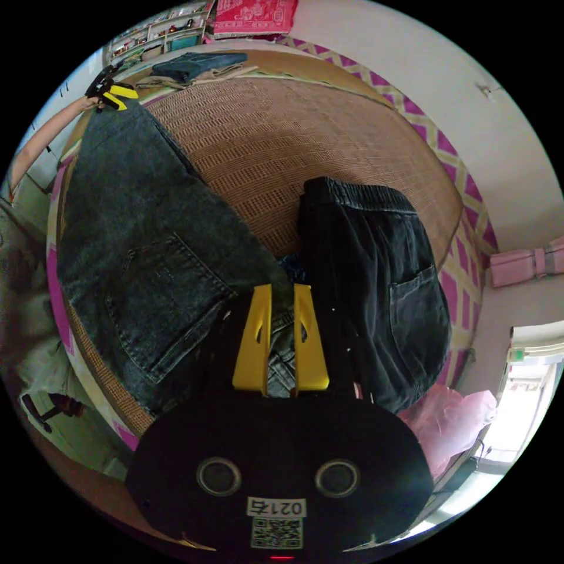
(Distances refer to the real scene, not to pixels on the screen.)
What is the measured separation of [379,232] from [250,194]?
0.195 metres

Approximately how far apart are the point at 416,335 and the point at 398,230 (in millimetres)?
153

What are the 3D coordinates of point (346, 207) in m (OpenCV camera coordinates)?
(0.079, -0.098, 0.186)

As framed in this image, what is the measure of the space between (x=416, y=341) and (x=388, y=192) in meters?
0.228

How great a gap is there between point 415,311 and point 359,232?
0.145 m

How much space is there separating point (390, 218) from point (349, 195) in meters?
0.068

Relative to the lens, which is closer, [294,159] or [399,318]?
[399,318]

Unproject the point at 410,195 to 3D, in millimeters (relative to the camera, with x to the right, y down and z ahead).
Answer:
(406, -288, 389)

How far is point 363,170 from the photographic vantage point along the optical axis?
1.081ft

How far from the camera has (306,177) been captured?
271mm

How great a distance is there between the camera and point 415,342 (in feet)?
0.597

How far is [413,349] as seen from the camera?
0.177 metres

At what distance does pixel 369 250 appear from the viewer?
171 mm

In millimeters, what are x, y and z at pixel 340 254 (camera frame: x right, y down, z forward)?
(63, -35, 176)

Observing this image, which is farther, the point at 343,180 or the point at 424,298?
the point at 343,180

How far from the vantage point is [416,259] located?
21.0 centimetres

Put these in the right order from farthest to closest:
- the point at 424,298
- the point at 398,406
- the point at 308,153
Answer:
the point at 308,153 > the point at 424,298 > the point at 398,406

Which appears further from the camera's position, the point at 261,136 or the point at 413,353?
the point at 261,136

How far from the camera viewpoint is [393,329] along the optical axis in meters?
0.170

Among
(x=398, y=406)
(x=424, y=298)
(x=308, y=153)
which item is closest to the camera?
(x=398, y=406)

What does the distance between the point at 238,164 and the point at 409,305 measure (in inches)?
13.63

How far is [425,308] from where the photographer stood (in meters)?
0.207

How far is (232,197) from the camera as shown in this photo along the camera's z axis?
22.5cm
